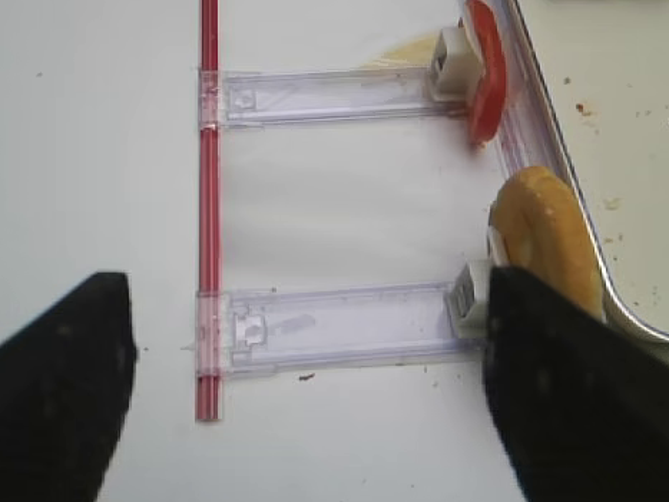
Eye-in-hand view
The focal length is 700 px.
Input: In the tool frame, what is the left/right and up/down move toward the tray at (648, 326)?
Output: right by 151 mm and down by 113 mm
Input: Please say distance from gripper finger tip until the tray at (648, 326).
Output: 246 mm
